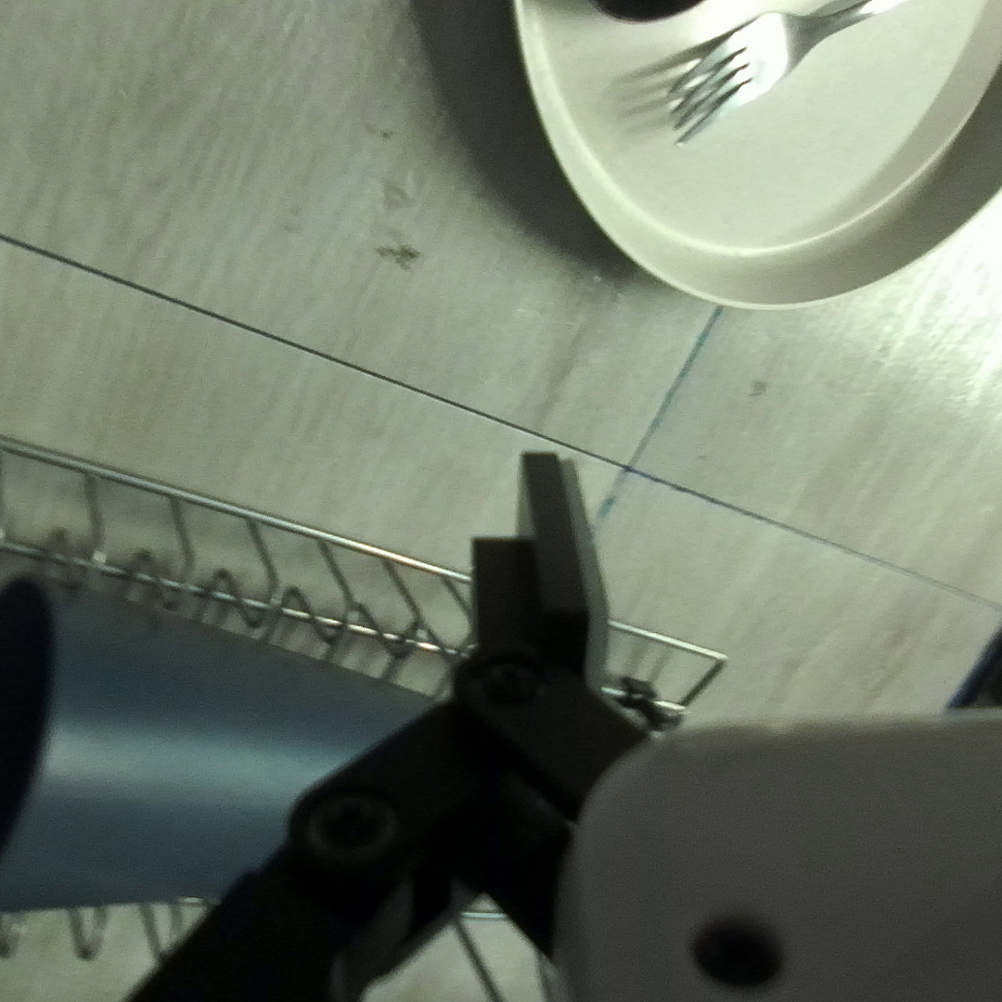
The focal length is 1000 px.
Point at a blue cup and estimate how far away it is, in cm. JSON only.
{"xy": [138, 738], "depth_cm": 25.9}
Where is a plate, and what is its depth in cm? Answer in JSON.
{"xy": [769, 213], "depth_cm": 36.8}
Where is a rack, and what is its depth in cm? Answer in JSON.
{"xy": [3, 509], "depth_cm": 30.3}
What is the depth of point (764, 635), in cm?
47.5
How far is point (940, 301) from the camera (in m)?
0.430
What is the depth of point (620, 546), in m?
0.414
